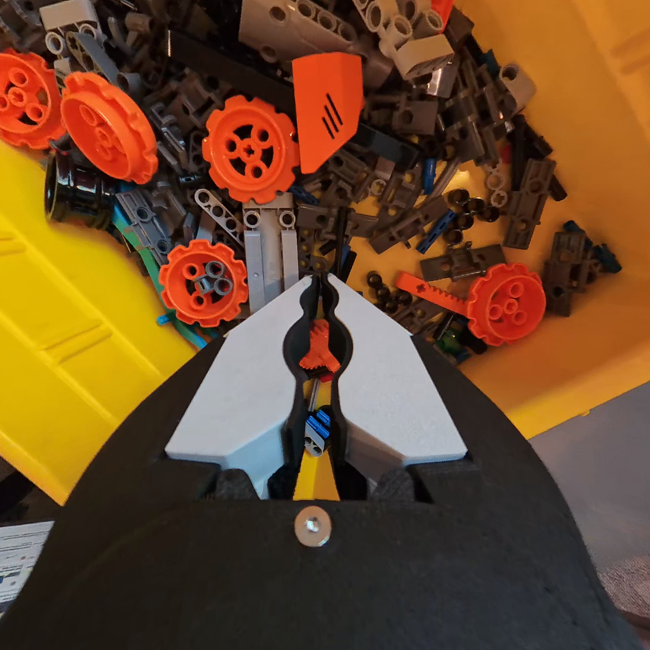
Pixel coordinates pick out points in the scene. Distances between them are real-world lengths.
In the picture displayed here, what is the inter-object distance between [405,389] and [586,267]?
12.0 cm

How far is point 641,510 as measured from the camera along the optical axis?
0.666 ft

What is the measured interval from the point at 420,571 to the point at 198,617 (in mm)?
31

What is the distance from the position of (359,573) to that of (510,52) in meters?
0.164

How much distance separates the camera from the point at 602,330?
13.3 centimetres

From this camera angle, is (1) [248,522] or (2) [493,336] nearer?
(1) [248,522]

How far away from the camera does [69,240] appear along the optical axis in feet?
0.462

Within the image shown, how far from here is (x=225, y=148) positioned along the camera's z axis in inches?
4.92

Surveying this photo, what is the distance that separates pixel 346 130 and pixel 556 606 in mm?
131

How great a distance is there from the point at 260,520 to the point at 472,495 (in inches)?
1.49

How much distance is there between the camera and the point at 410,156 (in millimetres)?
124

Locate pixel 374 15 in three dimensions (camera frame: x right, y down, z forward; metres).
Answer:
(0.016, -0.100, 0.095)

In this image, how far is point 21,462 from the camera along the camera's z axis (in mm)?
96

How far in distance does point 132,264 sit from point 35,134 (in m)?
0.068

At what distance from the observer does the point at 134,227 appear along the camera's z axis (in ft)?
0.452

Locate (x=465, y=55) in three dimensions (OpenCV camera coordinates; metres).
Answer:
(0.055, -0.107, 0.119)

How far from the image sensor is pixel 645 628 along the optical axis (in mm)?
1187

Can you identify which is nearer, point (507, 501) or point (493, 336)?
point (507, 501)

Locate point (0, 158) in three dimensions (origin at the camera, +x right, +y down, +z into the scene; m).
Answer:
(-0.144, -0.075, 0.135)

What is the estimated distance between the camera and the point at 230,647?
0.042 m
